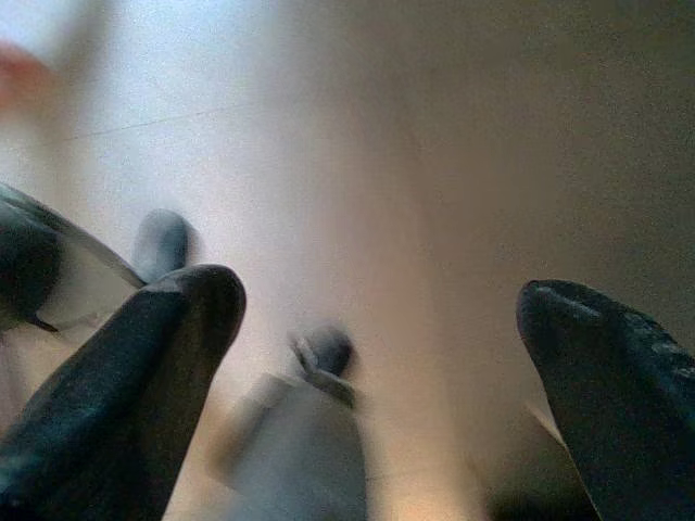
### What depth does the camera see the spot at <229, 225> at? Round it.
61 centimeters

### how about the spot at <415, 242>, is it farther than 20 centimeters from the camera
yep

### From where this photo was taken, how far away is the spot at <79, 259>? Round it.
30 centimeters

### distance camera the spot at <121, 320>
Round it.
7 centimeters

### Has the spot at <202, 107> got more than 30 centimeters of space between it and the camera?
yep

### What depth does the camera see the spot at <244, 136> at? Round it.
61 centimeters

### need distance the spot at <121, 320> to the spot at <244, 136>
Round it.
58 centimeters

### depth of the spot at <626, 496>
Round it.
7 centimeters

